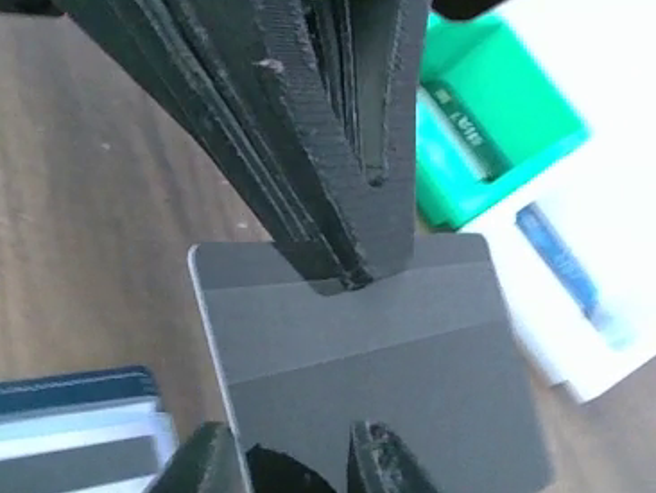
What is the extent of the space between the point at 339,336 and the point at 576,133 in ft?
1.463

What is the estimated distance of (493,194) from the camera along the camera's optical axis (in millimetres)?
420

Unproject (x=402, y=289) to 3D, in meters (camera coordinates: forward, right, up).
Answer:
(0.132, 0.014, -0.008)

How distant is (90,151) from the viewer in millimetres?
290

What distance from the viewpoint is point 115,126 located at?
0.308 meters

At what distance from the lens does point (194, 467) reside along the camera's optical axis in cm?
7.8

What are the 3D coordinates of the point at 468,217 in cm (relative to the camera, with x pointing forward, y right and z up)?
(42.0, 8.3, 1.7)

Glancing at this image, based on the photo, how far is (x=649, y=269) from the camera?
2.221ft

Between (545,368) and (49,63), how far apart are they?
0.321 m

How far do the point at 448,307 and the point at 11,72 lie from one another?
228 millimetres

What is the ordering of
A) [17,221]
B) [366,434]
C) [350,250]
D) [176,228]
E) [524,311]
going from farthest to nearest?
1. [524,311]
2. [176,228]
3. [17,221]
4. [350,250]
5. [366,434]

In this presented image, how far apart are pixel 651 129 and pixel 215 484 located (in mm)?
694

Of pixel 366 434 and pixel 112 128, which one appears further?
pixel 112 128

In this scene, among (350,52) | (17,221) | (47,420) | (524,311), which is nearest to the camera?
(350,52)

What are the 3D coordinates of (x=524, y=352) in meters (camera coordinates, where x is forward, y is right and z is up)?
(0.437, 0.119, -0.064)

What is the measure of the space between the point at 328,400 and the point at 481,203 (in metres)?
0.328

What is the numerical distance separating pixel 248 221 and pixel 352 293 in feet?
0.720

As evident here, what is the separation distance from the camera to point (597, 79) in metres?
0.713

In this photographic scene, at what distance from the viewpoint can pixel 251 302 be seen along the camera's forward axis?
10.3 centimetres

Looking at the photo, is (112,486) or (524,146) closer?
(112,486)

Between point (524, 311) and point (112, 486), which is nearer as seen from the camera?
point (112, 486)

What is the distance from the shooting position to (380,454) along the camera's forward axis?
0.274 ft

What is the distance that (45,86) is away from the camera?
11.48 inches
